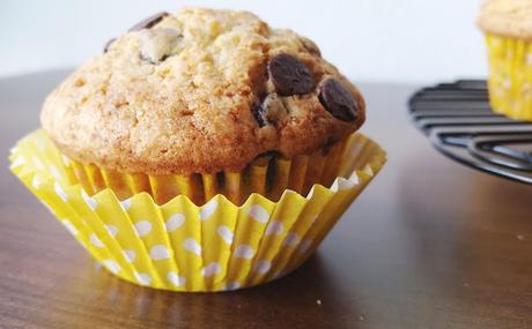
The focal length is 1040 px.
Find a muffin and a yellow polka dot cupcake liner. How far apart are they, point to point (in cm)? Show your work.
Muffin: pixel (201, 150), depth ≈ 20.6 cm
Yellow polka dot cupcake liner: pixel (193, 227), depth ≈ 21.0 cm
Gap across the image ≈ 1.6 cm
Depth gap = 21.0 − 20.6 = 0.4 cm
Total distance = √(gap across the image² + depth gap²) = √(1.6² + 0.4²) = 1.6 cm
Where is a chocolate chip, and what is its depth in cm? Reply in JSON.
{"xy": [290, 75], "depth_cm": 21.7}
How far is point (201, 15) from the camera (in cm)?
23.3
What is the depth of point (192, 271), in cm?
21.8
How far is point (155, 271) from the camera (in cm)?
21.8
